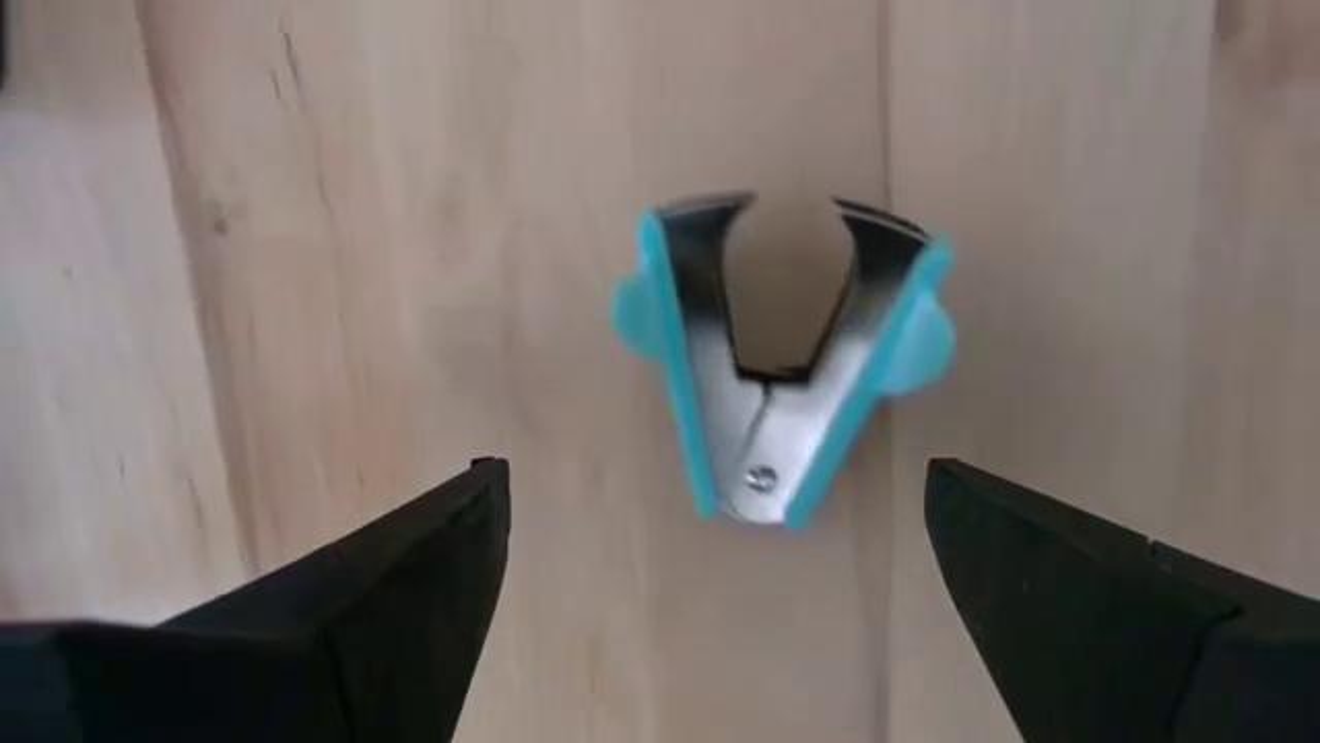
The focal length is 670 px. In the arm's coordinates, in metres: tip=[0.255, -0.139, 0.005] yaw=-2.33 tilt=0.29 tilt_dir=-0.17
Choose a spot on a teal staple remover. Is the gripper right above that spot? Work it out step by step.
Teal staple remover: at (772, 424)
Going straight down, the gripper lands at: (729, 488)
Error right in the picture ≈ 0.007 m
Error up in the picture ≈ 0.013 m
Picture right, in the arm's axes = (cos(yaw), sin(yaw)) = (cos(-2.33), sin(-2.33)) = (-0.688, -0.725)
Picture up, in the arm's axes = (-sin(yaw), cos(yaw)) = (0.725, -0.688)
Move = error right × picture right + error up × picture up = 0.007 × (-0.688, -0.725) + 0.013 × (0.725, -0.688) = (0.005, -0.014) m
Target = tip + move = (0.255, -0.139) + (0.005, -0.014) = (0.260, -0.153) m
Length of the move = √(0.005² + (-0.014)²) = 0.015 m
Lined up (within 0.02 m)? 0.015 < 0.02, so yes
